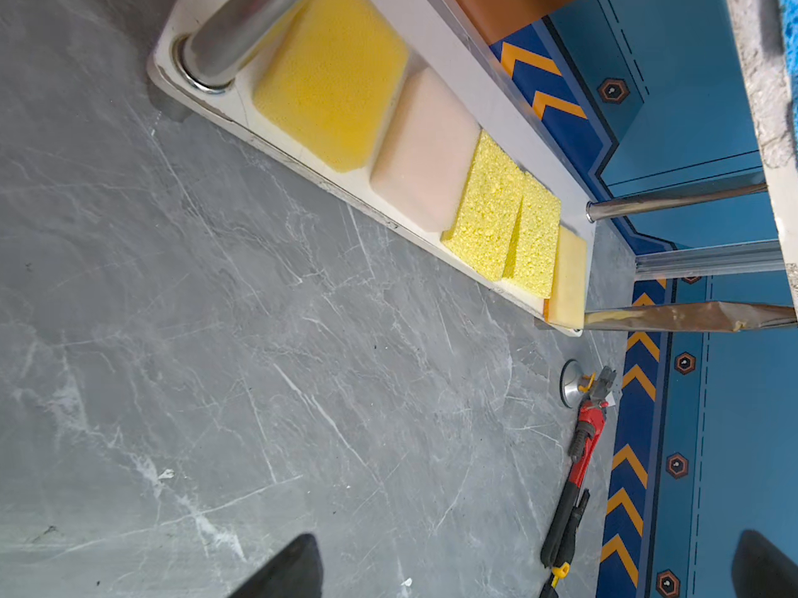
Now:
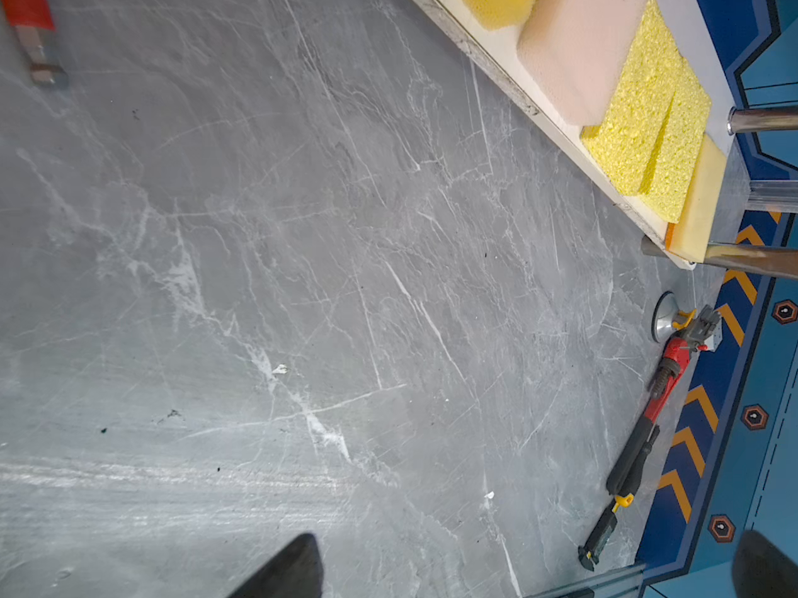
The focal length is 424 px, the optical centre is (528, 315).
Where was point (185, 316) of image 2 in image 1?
[68, 433]
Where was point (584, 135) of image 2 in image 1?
[443, 238]
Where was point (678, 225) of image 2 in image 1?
[551, 299]
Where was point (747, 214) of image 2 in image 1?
[638, 284]
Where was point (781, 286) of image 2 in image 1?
[676, 340]
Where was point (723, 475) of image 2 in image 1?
[660, 529]
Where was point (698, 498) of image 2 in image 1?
[642, 559]
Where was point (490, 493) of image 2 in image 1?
[407, 580]
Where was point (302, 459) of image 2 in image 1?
[192, 564]
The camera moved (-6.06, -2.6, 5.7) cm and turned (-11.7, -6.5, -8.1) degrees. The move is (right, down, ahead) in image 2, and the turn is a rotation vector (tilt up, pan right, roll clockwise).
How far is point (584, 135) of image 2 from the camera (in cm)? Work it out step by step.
Same point in image 1: (443, 238)
Lens distortion: small, but non-square pixels can throw off triangulation
Estimated depth ≈ 31.5 cm
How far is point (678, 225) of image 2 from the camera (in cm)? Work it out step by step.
Same point in image 1: (551, 299)
Lens distortion: small
Corrected for the turn = (551, 299) rotated by (11.7, 6.5, 8.1) degrees = (610, 217)
Disparity in x = 610 - 678 = -68 px
Pixels from centre = 610 - 528 = 82 px
Depth = (focal length · move right - pixels from centre · move ahead) / disparity = (424 · (-6.06) - 82 · 5.7) / (-68) = (-2569.44 - 467.4) / (-68) = -3036.84 / (-68) = 44.7 cm
